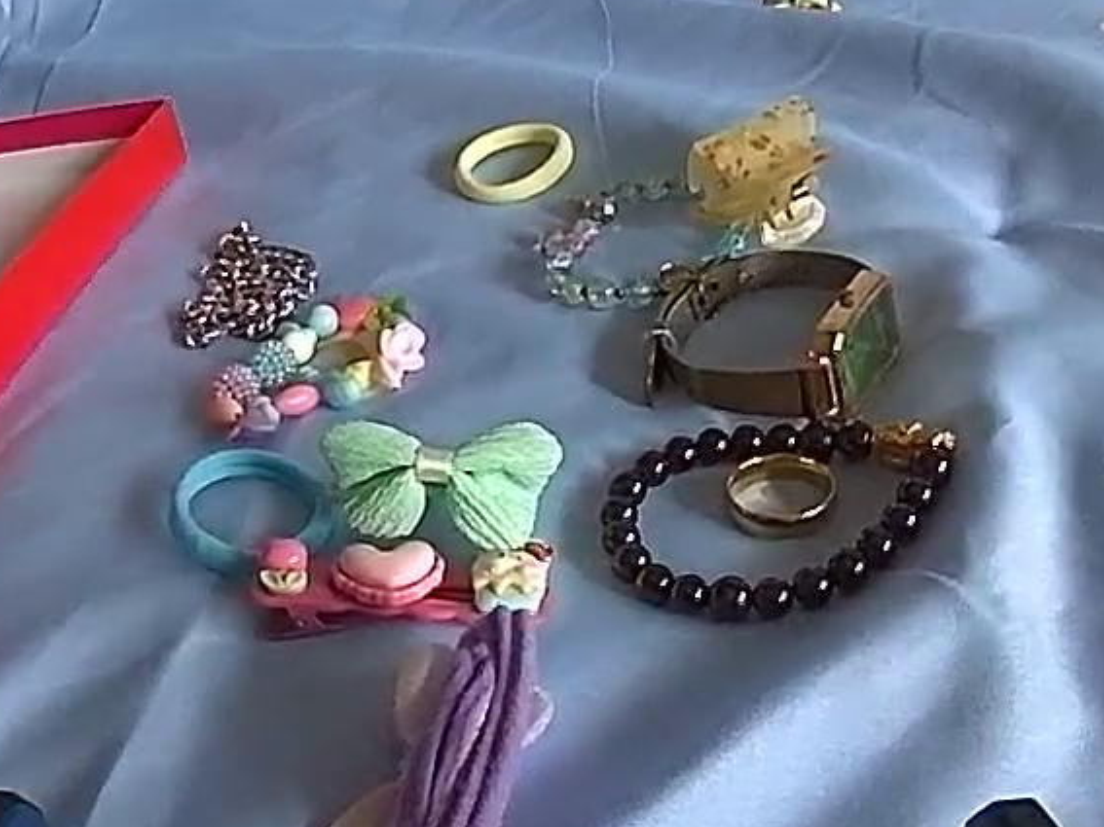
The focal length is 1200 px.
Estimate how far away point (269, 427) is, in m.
0.294
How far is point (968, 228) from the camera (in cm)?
30.5
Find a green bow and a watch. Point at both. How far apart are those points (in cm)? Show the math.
Green bow: pixel (497, 475), depth: about 22.9 cm
Watch: pixel (855, 343), depth: about 25.2 cm
Gap in the image plane: about 8.3 cm
Depth gap = 25.2 - 22.9 = 2.3 cm
Total distance = sqrt(gap in the image plane^2 + depth gap^2) = sqrt(8.3^2 + 2.3^2) = 8.6 cm
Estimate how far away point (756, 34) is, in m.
0.397
